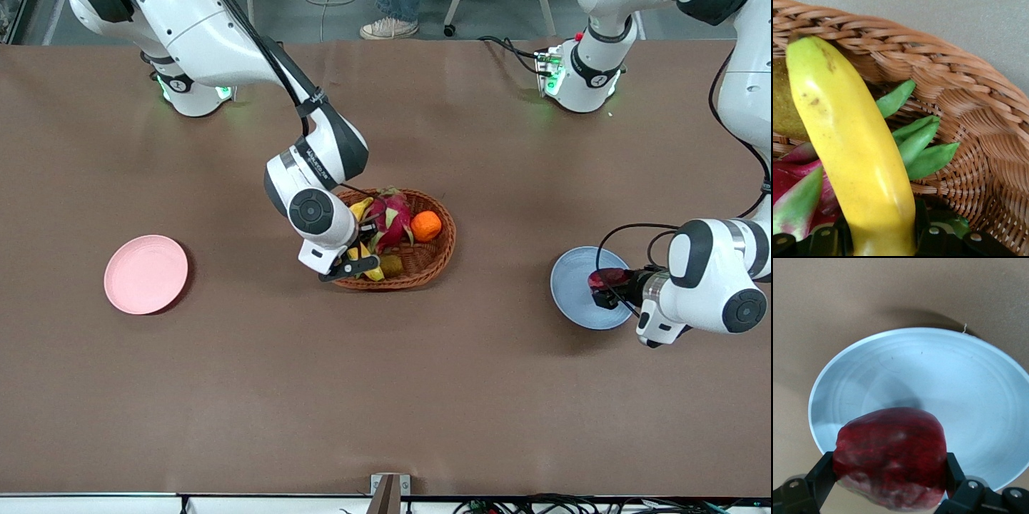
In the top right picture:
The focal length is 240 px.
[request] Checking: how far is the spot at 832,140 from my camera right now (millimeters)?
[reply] Its depth is about 104mm.
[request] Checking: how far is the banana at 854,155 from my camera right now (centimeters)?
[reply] Estimated at 10.6cm.
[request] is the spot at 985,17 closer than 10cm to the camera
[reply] nope
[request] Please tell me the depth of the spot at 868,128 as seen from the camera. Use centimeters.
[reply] Somewhere near 10.7cm.
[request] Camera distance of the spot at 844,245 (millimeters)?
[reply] Maybe 122mm.
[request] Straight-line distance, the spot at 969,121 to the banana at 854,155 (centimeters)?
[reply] I'd say 9.1cm.
